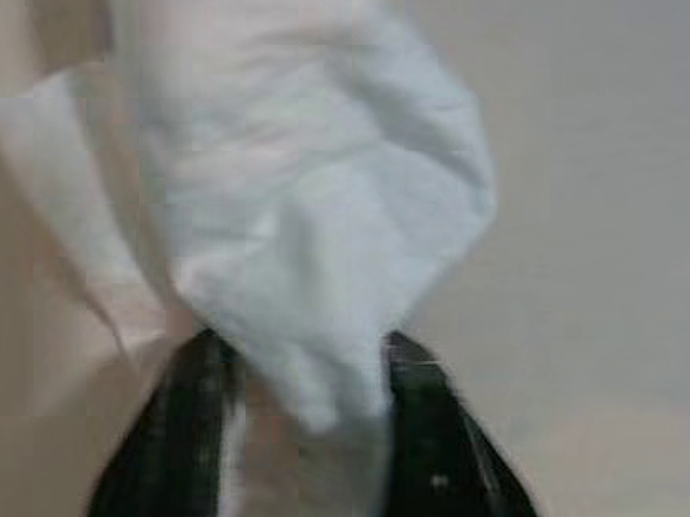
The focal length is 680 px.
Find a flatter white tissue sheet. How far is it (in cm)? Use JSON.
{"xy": [306, 146], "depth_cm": 9.0}
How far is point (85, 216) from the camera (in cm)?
10.1
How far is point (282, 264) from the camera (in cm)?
8.7
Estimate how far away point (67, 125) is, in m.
0.096
